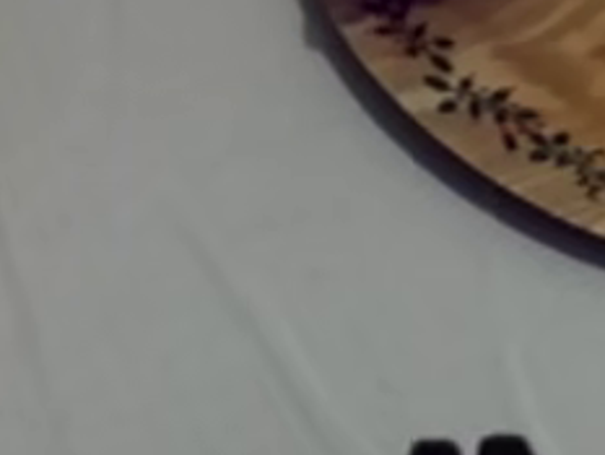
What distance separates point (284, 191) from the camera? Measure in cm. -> It's about 33.6 cm away.
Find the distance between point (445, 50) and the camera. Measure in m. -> Maybe 0.358 m.
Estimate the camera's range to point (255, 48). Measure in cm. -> Close to 36.7 cm.
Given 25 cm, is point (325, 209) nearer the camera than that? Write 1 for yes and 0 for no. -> 0
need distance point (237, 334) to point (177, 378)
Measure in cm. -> Around 2.3 cm, point to point.
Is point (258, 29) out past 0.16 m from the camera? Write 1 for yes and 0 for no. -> 1
